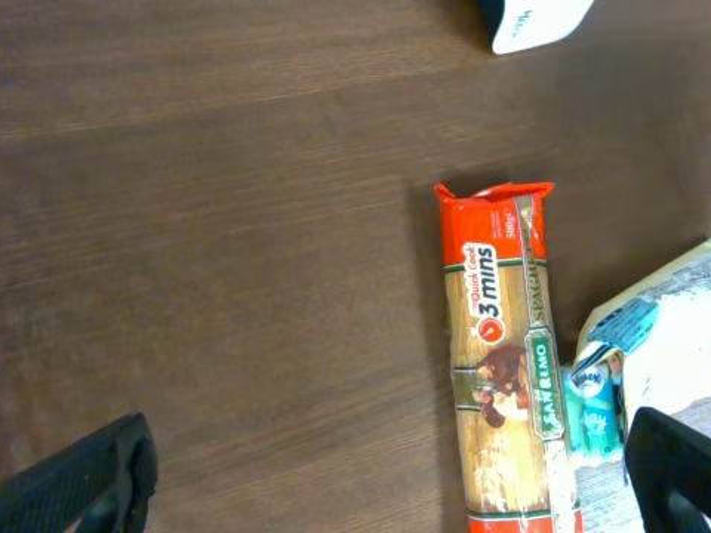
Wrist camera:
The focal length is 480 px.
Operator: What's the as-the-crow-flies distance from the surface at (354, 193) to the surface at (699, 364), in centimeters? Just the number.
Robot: 30.4
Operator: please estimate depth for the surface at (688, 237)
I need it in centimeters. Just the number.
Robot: 42.2
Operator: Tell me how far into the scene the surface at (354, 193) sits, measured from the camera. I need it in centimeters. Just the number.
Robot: 39.3
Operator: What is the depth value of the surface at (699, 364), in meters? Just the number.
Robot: 0.351
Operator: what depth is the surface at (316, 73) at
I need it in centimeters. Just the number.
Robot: 40.7
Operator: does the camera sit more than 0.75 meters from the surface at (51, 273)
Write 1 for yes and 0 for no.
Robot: 0
